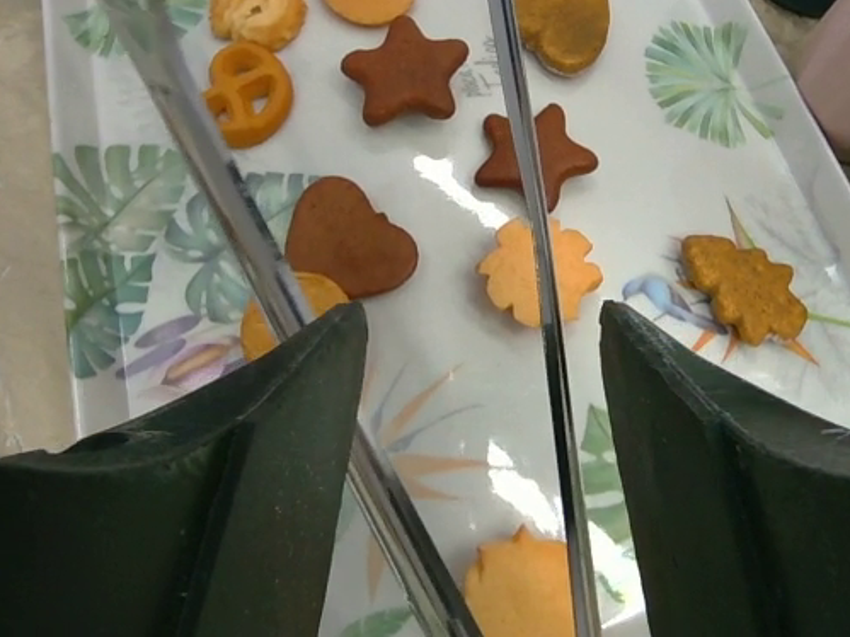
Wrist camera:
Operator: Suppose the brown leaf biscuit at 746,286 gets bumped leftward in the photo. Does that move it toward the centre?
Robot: yes
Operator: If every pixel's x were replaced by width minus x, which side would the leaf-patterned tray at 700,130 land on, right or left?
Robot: left
